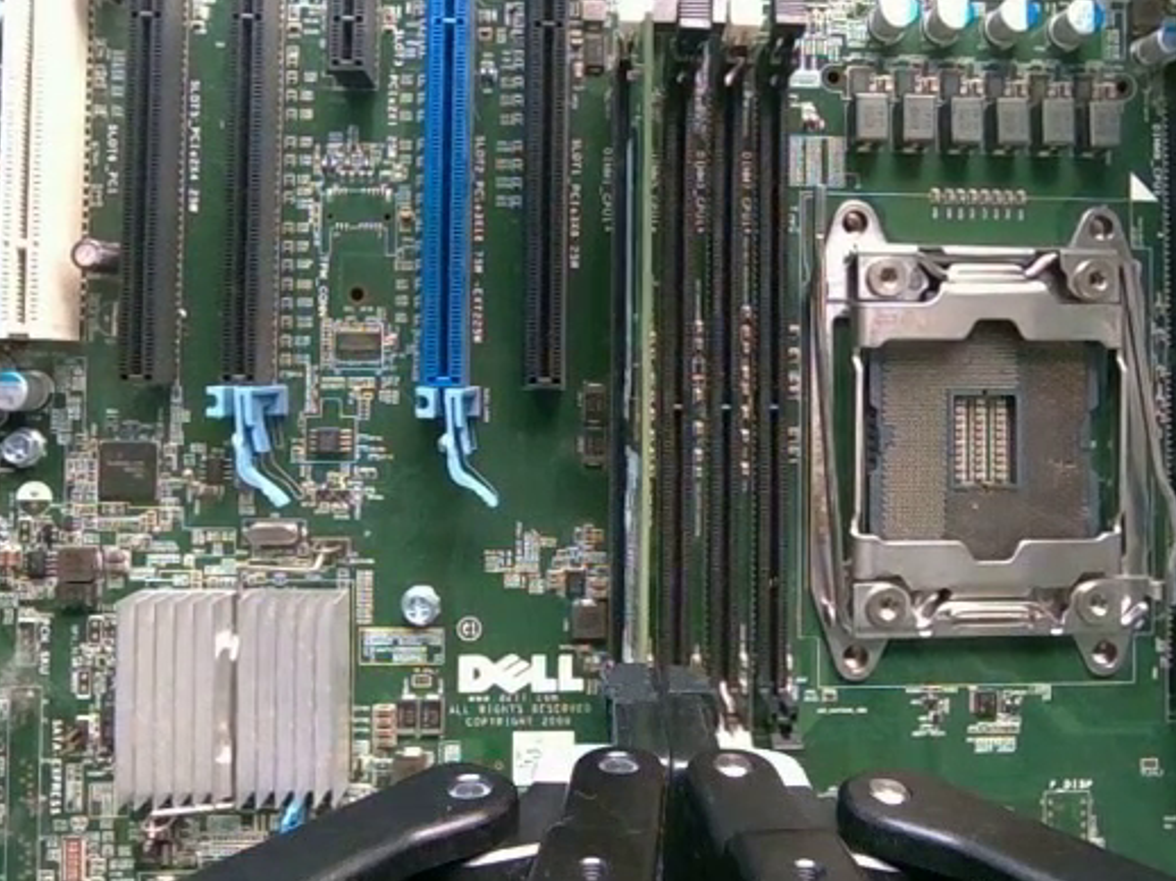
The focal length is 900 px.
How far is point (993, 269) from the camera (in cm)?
19.4
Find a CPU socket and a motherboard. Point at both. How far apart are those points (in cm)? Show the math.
CPU socket: pixel (986, 430), depth ≈ 19.6 cm
Motherboard: pixel (496, 257), depth ≈ 19.3 cm
Gap in the image plane ≈ 11.4 cm
Depth gap = 19.6 - 19.3 = 0.3 cm
Straight-line distance = √(gap in the image plane² + depth gap²) = √(11.4² + 0.3²) = 11.4 cm
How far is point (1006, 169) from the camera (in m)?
0.200
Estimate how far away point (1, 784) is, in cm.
18.4
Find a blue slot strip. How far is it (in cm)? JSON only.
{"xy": [446, 396], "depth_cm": 18.0}
